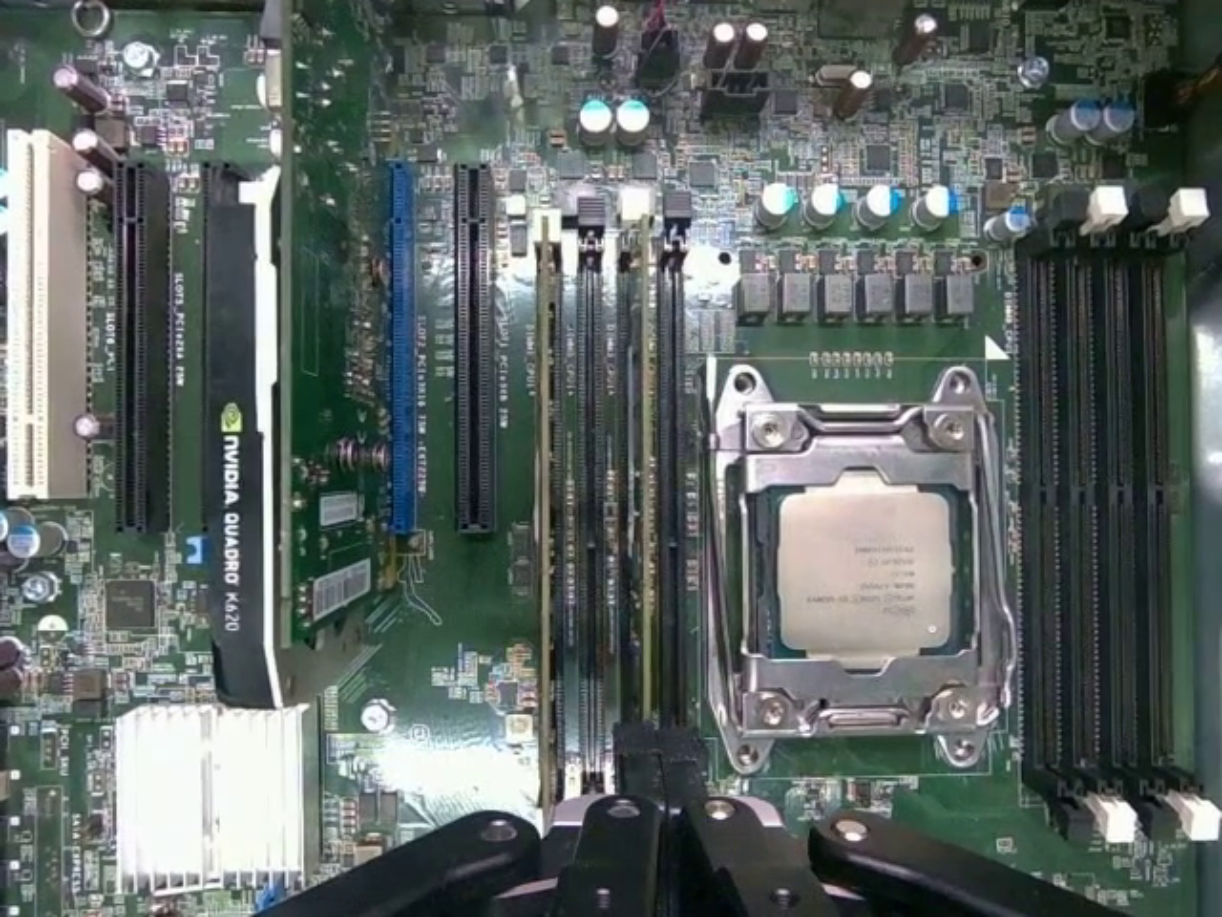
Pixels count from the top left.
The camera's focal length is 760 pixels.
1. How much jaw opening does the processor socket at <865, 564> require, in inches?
2 in, roughly.
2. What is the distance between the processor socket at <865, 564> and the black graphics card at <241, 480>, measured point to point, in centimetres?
Looks like 14 cm.
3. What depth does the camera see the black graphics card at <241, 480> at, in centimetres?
About 12 cm from the camera.
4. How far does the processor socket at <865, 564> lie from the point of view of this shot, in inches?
Roughly 7 in from the viewpoint.
